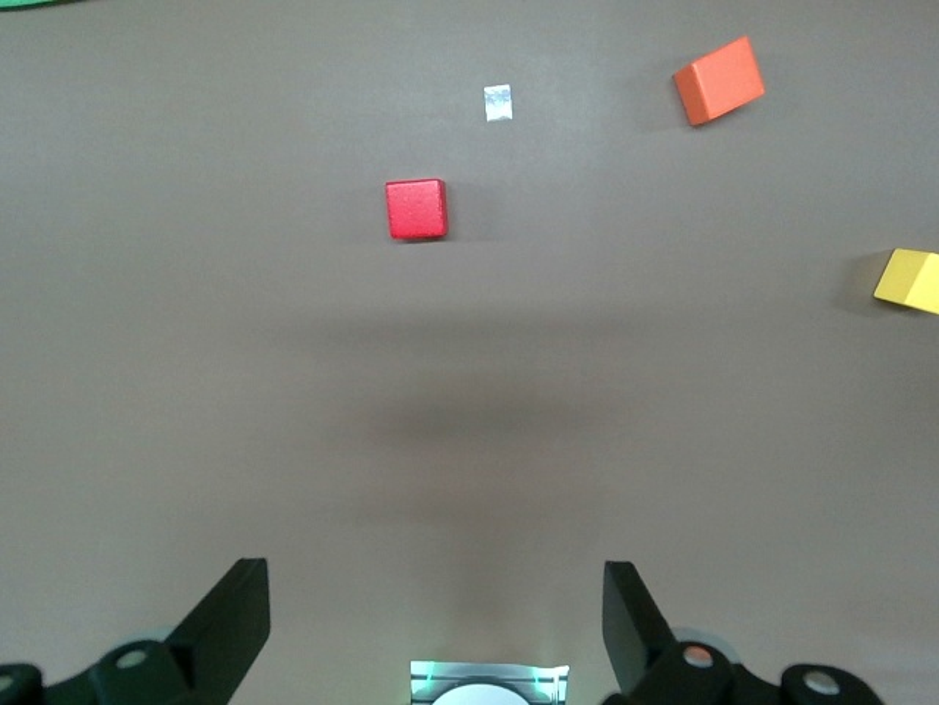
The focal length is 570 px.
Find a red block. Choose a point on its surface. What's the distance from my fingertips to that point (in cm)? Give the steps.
Where the fingertips would meet: at (438, 574), depth ≈ 16.4 cm
Red block: at (415, 201), depth ≈ 50.7 cm
Ahead = object depth - fingertip depth = 50.7 - 16.4 = 34.3 cm
Right of the fingertips ≈ -4.2 cm
Down from the fingertips ≈ -20.2 cm
Straight-line distance = sqrt(ahead^2 + right^2 + down^2) = sqrt(34.3^2 + (-4.2)^2 + (-20.2)^2) = 40.0 cm
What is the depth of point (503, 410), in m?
0.608
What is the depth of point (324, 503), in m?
0.645
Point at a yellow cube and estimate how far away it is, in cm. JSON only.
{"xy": [911, 275], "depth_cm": 52.1}
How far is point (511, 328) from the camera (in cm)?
58.3
